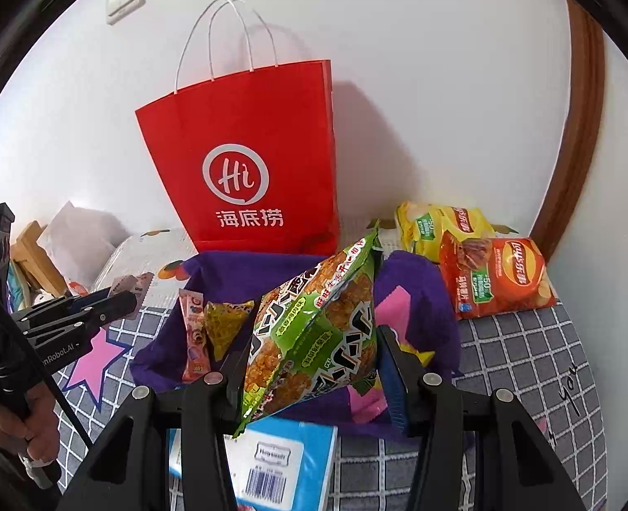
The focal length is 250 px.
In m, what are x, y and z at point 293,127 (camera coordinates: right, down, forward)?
(-0.022, -0.131, 0.237)

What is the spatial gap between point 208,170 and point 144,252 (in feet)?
0.987

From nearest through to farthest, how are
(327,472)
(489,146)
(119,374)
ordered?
(327,472), (119,374), (489,146)

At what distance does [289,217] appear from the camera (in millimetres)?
318

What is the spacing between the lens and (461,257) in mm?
283

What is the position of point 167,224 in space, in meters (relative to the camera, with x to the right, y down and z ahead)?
(-0.321, -0.071, 0.490)

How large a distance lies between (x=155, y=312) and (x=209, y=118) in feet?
0.939

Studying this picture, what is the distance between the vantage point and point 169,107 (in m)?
0.215

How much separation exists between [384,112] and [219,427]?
1.312ft

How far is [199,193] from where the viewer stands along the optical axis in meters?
0.302

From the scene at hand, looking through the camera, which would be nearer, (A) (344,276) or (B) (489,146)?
(A) (344,276)

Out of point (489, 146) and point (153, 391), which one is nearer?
point (153, 391)

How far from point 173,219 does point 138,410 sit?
50.8 centimetres

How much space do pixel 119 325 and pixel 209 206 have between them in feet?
0.824

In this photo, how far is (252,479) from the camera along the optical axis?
134 millimetres

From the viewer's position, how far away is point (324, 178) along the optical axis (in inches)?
11.01

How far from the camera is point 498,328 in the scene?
25.8 cm

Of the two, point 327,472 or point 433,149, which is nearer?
point 327,472

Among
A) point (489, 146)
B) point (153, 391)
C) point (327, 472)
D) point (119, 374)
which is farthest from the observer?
point (489, 146)

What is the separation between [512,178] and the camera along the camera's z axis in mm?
362

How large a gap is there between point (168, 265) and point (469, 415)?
47.8 centimetres

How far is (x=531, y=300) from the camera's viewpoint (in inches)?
9.87

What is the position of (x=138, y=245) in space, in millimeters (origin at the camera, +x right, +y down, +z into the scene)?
(-391, -26, 468)
